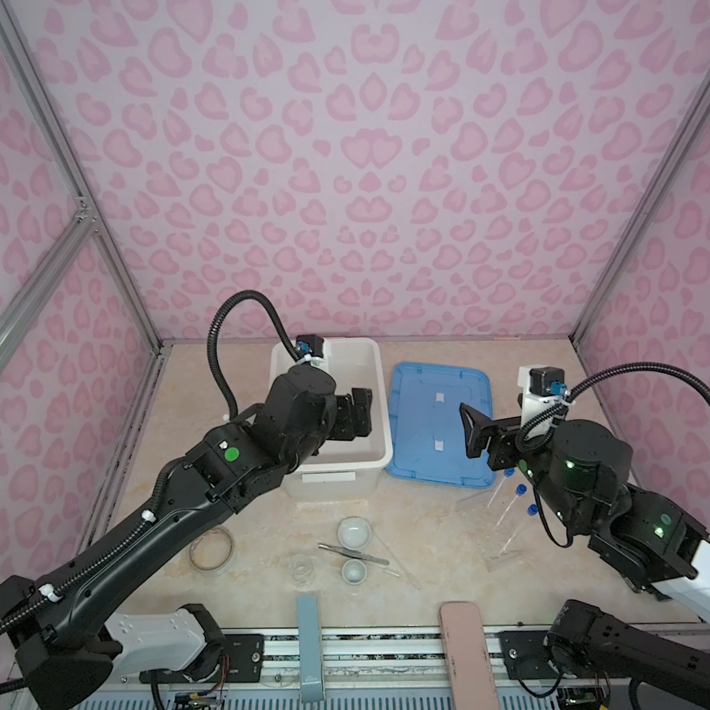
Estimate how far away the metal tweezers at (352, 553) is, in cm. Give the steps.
Endpoints: (316, 544), (389, 562)
Actual size ≈ 14.4 cm
Apparent size = √((389 − 316)² + (562 − 544)²) = 75 px
Focal length ≈ 440 px
Distance = focal length × actual size ÷ apparent size = 440 × 14.4 ÷ 75 = 84.5 cm
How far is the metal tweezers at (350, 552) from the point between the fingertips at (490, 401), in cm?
41.9
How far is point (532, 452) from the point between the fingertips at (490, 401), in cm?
12.6
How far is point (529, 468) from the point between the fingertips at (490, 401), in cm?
13.8
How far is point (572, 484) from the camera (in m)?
0.464
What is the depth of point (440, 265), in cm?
109.0
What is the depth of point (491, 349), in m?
1.217
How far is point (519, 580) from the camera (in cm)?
83.3
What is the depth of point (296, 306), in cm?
118.0
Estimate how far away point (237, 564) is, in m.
0.854
